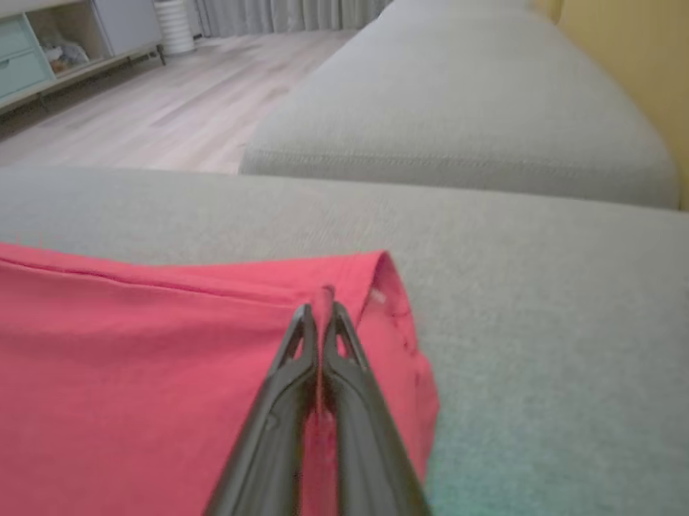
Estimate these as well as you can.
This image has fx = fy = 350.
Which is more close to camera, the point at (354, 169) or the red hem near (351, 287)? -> the red hem near (351, 287)
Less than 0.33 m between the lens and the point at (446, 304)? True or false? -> true
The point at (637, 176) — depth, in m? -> about 0.401 m
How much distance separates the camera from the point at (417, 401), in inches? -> about 5.1 in
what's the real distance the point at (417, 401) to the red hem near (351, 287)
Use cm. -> about 5.5 cm
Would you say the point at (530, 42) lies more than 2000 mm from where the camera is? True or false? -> false
